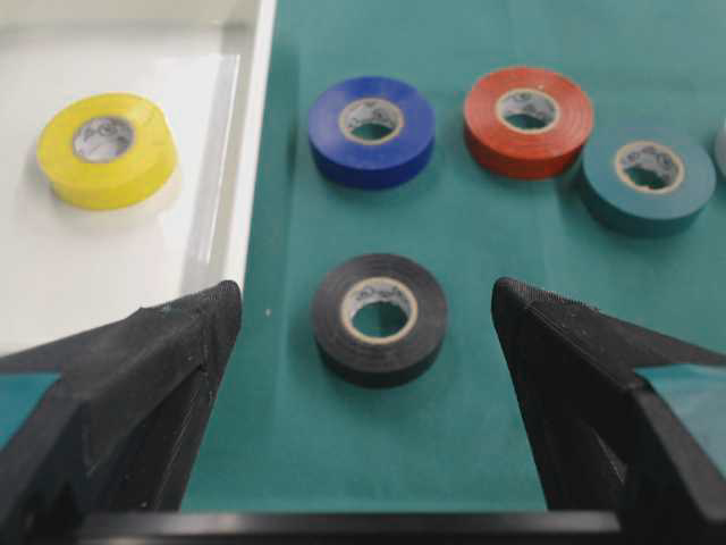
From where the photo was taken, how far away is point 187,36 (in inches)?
19.18

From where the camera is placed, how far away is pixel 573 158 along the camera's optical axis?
412mm

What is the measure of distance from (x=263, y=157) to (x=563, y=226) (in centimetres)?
17.7

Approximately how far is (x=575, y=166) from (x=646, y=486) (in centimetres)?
34.9

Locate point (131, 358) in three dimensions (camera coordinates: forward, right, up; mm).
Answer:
(108, -33, -14)

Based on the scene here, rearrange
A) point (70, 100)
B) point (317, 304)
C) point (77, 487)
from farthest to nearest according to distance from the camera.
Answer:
point (70, 100)
point (317, 304)
point (77, 487)

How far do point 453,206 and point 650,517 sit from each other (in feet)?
1.056

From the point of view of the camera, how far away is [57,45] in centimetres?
48.4

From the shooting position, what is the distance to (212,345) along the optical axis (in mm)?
145

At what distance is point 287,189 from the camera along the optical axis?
0.416m

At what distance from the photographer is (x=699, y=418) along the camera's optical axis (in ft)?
0.296

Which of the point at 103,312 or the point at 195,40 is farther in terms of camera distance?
the point at 195,40

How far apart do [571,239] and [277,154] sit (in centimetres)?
17.6

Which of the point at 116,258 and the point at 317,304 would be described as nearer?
the point at 317,304

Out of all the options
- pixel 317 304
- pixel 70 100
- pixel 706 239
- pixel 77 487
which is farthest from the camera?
pixel 70 100

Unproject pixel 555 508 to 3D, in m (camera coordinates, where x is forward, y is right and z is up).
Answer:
(0.128, 0.036, -0.043)

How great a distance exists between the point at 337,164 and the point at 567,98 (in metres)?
0.143

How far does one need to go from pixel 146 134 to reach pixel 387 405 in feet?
0.676

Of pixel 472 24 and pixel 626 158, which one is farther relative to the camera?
pixel 472 24

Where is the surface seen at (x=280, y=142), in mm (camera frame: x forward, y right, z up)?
(436, -44, 75)

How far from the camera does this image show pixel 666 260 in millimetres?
384

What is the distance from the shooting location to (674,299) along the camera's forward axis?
14.61 inches

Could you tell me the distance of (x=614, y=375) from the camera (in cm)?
10.2
